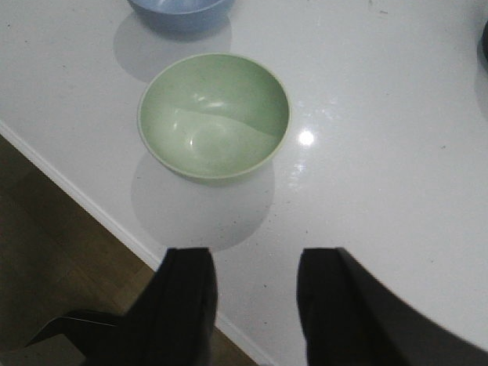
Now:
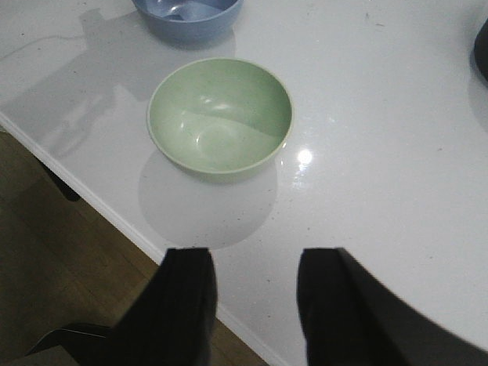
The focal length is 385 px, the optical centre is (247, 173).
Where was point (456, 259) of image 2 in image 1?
[458, 262]
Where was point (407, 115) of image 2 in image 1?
[410, 110]
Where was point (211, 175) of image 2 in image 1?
[205, 180]
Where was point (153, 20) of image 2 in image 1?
[143, 11]
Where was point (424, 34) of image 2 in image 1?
[430, 22]
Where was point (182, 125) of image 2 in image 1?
[175, 125]
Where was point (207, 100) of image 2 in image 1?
[202, 98]
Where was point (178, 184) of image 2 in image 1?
[172, 186]
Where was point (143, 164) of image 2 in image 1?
[136, 164]
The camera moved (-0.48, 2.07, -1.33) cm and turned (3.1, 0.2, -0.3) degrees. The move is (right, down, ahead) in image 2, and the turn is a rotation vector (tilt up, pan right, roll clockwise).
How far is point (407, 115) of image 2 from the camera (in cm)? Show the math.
In image 1: (410, 110)
Lens distortion: small
Without the rotation = (410, 110) rotated by (-3.1, -0.2, 0.3) degrees = (408, 132)
Disparity in y = 132 - 115 = 17 px
Pixels from centre = 132 - 173 = -41 px
Depth = (focal length * move down - pixels from centre * move ahead) / disparity = (385 * 2.07 - (-41) * (-1.33)) / 17 = (796.95 - 54.53) / 17 = 742.42 / 17 = 43.7 cm
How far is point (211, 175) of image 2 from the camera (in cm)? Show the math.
In image 1: (205, 180)
Lens distortion: small
Without the rotation = (205, 180) rotated by (-3.1, -0.2, 0.3) degrees = (203, 201)
Disparity in y = 201 - 175 = 26 px
Pixels from centre = 201 - 173 = 28 px
Depth = (focal length * move down - pixels from centre * move ahead) / disparity = (385 * 2.07 - 28 * (-1.33)) / 26 = (796.95 - (-37.24)) / 26 = 834.19 / 26 = 32.1 cm
